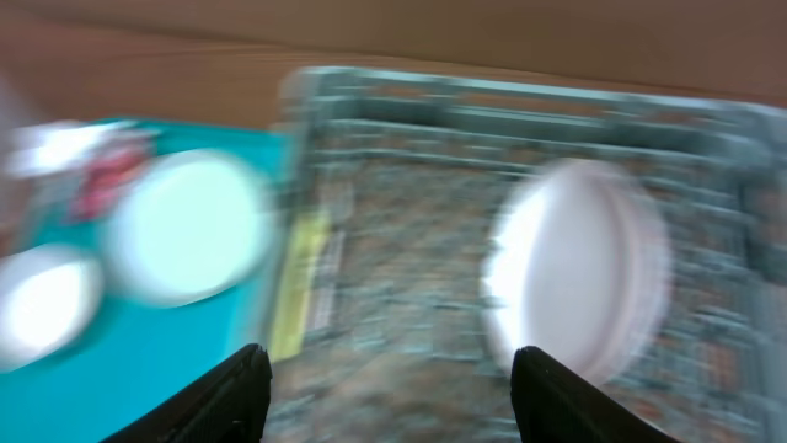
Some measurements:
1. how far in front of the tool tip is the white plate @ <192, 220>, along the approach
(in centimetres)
About 35.9 centimetres.
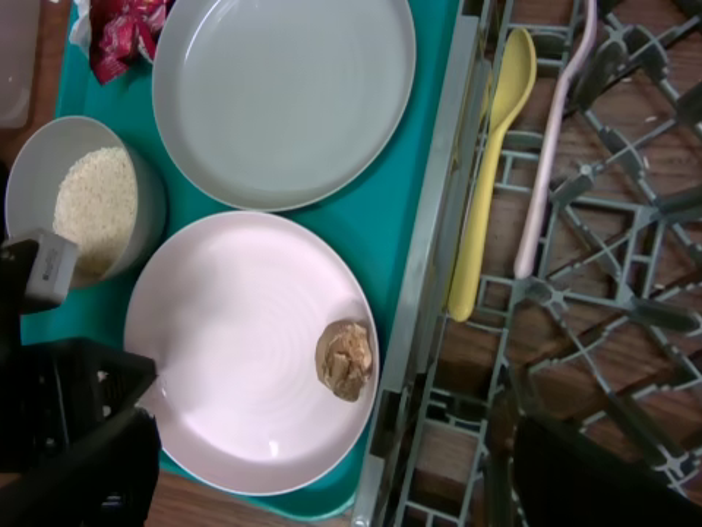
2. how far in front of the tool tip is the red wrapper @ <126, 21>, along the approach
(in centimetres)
About 28.9 centimetres.
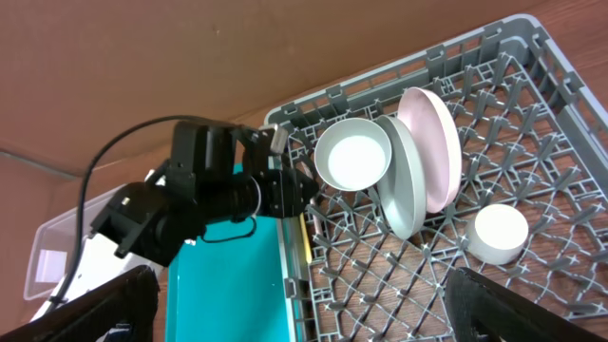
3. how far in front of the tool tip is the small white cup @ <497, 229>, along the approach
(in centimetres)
About 24.7 centimetres.
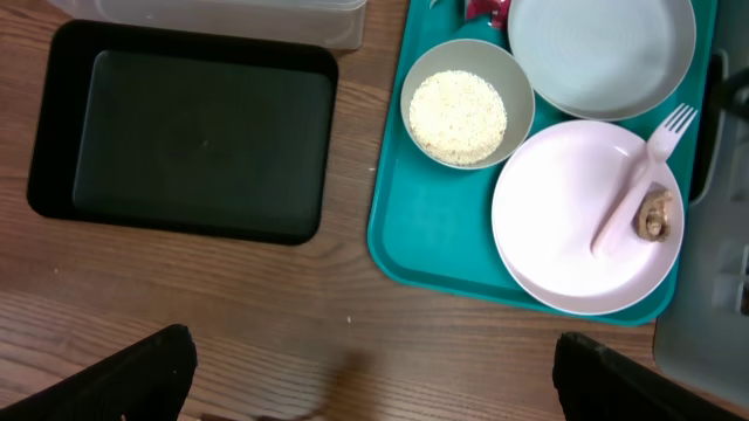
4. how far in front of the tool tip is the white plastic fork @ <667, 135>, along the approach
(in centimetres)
About 28.0 centimetres.
